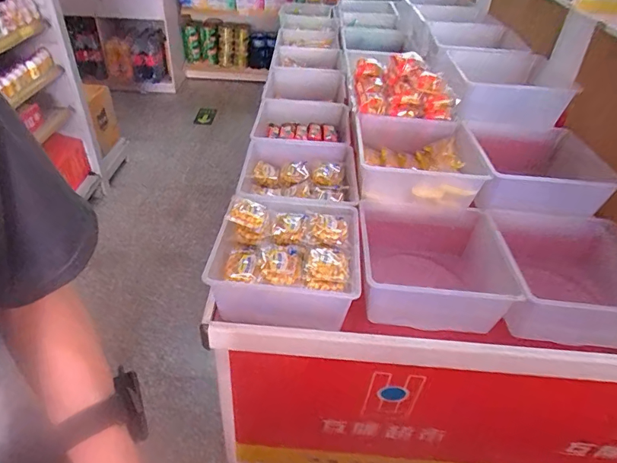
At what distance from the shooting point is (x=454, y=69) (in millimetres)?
1210

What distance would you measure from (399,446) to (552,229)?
2.261 ft

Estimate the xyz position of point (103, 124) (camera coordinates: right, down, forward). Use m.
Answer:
(-1.122, -0.585, 2.257)

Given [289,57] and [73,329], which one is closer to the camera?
[73,329]

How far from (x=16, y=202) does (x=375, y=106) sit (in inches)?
40.41

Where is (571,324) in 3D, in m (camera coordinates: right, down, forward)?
(0.527, 0.188, 0.893)

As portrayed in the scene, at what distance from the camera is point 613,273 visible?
1.05m

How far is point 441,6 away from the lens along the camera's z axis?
1.85 metres

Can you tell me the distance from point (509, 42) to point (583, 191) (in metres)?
0.82

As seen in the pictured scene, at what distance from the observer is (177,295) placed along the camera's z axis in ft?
5.99

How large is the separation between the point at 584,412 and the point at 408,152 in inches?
29.95

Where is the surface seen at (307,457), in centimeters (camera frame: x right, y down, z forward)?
(-0.5, 65.2, 122.2)

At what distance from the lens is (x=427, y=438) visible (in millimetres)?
1137

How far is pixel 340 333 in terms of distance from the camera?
851 millimetres

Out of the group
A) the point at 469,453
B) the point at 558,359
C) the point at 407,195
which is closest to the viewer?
the point at 558,359

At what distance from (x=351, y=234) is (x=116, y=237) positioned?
1.54m

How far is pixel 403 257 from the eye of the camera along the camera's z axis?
1104 mm

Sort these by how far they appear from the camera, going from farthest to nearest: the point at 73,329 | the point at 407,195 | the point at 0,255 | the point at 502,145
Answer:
the point at 502,145, the point at 407,195, the point at 73,329, the point at 0,255

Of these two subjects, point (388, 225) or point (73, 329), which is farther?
point (388, 225)

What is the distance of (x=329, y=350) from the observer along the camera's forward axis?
87.2 centimetres

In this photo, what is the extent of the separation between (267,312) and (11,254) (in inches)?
21.97

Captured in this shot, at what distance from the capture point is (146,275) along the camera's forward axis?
1.92 metres
